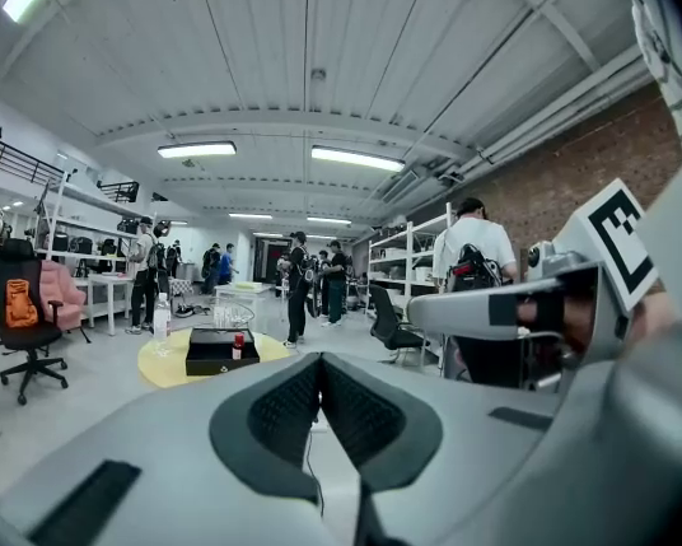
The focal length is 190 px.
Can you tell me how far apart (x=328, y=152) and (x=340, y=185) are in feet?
5.60

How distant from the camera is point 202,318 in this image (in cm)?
300.1

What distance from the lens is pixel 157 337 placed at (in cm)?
50.1

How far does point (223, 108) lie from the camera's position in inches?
60.48

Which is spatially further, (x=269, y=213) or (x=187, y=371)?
(x=269, y=213)

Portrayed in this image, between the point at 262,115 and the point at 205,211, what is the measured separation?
366.2 centimetres

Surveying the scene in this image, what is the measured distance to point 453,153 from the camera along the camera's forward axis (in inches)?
84.08

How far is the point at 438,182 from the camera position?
114.52 inches

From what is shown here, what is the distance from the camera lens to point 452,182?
2.77 meters

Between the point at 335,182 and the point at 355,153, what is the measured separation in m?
1.61

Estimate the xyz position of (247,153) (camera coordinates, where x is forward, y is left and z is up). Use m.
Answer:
(2.531, 1.474, 1.929)

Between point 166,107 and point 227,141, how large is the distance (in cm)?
94.6

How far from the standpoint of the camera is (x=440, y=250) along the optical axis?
3.990 feet

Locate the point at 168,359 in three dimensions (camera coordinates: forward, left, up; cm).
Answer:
(49.3, 59.4, -31.9)

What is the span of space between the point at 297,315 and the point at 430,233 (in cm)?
261.5

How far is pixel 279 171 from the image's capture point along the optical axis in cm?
318.1

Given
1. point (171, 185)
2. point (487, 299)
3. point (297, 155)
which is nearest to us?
point (487, 299)

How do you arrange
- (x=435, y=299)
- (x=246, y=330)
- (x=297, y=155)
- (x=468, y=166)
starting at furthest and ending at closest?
(x=297, y=155)
(x=468, y=166)
(x=246, y=330)
(x=435, y=299)

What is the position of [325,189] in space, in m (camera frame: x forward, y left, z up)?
(3.765, 0.311, 1.752)

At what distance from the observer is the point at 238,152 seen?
8.127 ft

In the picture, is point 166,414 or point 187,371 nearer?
point 166,414

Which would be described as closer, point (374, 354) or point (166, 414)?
point (166, 414)

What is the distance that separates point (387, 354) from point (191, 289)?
160.94 inches
